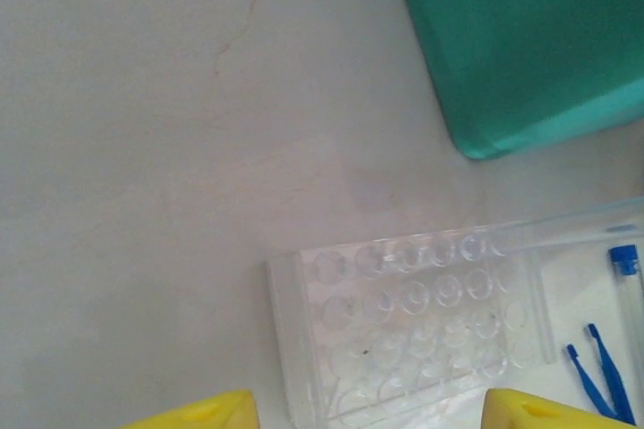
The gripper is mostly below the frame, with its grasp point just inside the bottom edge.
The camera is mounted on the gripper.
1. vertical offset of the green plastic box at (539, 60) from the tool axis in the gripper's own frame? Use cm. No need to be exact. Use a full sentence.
The vertical component of the green plastic box at (539, 60)'s offset from the gripper axis, in the wrist image, is 6 centimetres up.
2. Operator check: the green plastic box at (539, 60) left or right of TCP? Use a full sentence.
Compared with the jaws, the green plastic box at (539, 60) is off to the right.
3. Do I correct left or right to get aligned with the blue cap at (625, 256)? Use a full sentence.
To grasp the blue cap at (625, 256), the jaws have to slide right.
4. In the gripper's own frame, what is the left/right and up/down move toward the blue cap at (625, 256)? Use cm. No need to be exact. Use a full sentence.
The in-plane displacement from the gripper axis to the blue cap at (625, 256) amounts to 18 centimetres right and 6 centimetres down.
